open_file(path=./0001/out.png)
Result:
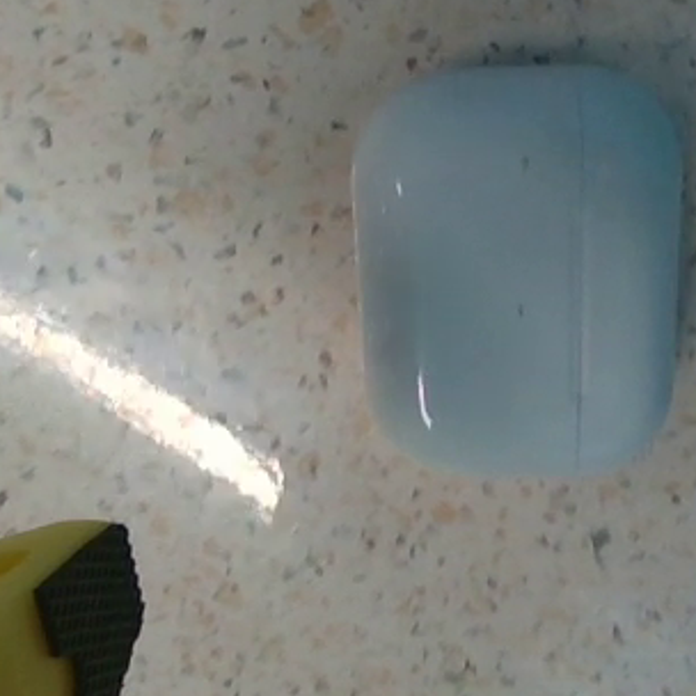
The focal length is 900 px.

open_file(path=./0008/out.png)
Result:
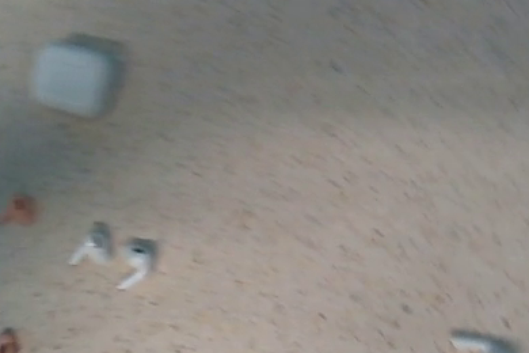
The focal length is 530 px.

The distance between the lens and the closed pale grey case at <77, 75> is 34.4 centimeters.
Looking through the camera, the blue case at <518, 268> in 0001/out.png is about 11.7 centimeters away.
